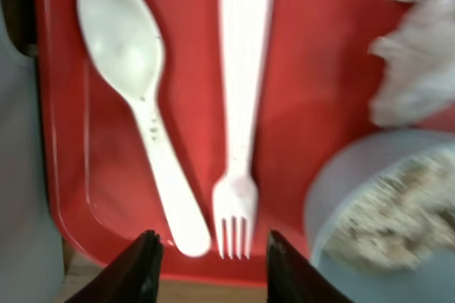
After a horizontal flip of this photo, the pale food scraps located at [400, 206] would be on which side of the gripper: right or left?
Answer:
left
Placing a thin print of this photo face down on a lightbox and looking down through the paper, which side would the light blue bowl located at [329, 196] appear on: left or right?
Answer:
left
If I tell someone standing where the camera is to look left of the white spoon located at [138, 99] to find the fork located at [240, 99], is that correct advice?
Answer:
no
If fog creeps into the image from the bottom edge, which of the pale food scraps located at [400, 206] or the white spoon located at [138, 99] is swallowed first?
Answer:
the pale food scraps
